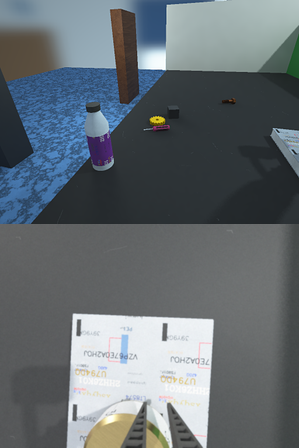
Looking at point <268, 416> and point <118, 407>, what sits nearer the lens is point <118, 407>.
From where the picture was taken, the book at <139, 369> is about 16.3 cm away.
In the real scene, point <25, 322> and the book at <139, 369> are separated by 18.1 cm, point to point.
The distance from the camera to point <292, 267> is 17.1 cm.
The estimated depth of point <91, 338> from the camera is 16.8 cm.
